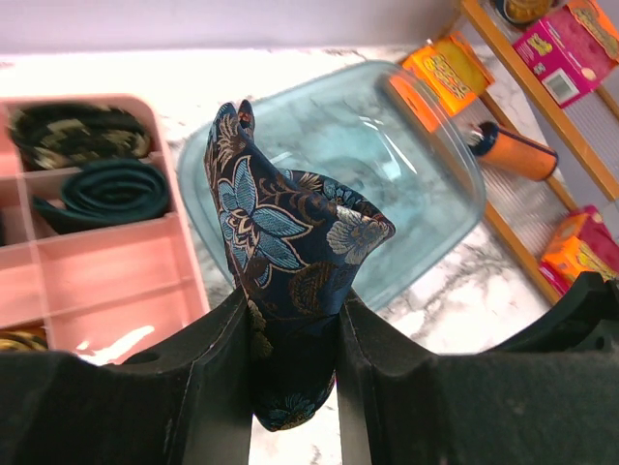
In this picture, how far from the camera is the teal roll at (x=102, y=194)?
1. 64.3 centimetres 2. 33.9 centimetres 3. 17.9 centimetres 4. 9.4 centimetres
2. 33.9 centimetres
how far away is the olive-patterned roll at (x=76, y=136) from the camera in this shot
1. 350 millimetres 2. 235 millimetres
1. 350 millimetres
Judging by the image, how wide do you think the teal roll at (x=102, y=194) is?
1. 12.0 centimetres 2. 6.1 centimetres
2. 6.1 centimetres
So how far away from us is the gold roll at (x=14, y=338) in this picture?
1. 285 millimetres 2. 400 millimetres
1. 285 millimetres
